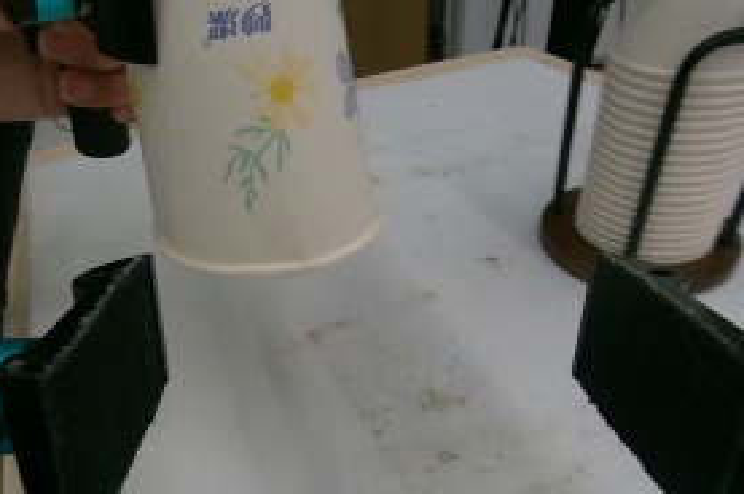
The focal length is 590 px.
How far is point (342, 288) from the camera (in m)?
0.330
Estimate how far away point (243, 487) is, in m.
0.235
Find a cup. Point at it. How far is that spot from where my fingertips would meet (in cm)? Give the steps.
Where the fingertips would meet: at (370, 355), depth ≈ 11.2 cm
Cup: at (259, 132), depth ≈ 14.2 cm
Ahead = object depth − fingertip depth = 14.2 − 11.2 = 3.0 cm
Right of the fingertips ≈ -2.5 cm
Down from the fingertips ≈ -5.3 cm
Distance = √(ahead² + right² + down²) = √(3.0² + (-2.5)² + (-5.3)²) = 6.6 cm
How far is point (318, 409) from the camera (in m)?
0.263
